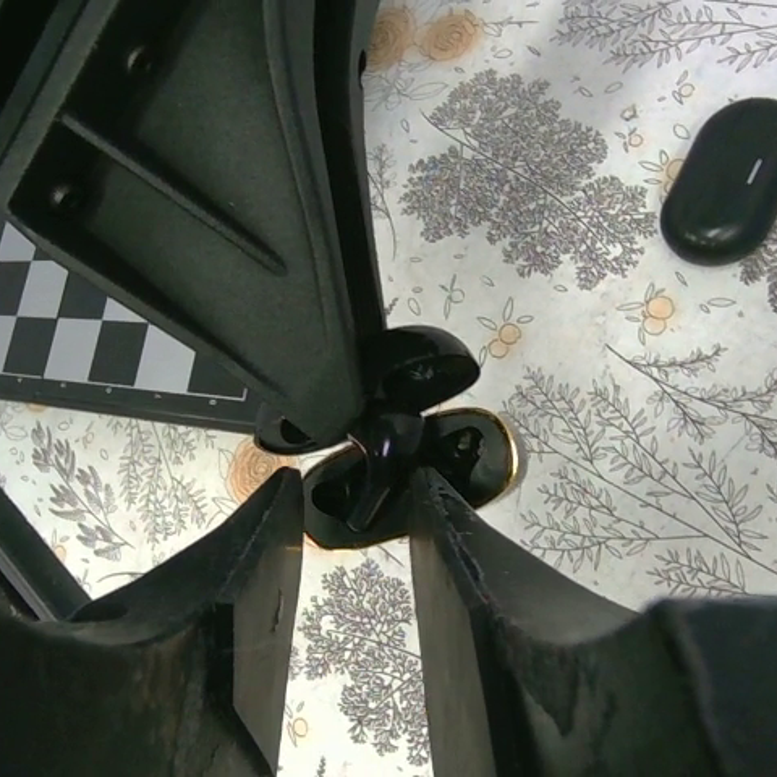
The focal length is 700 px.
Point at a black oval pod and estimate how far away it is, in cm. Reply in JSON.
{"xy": [743, 161], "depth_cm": 25.6}
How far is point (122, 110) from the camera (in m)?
0.132
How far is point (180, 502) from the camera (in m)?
0.360
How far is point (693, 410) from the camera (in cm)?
26.5
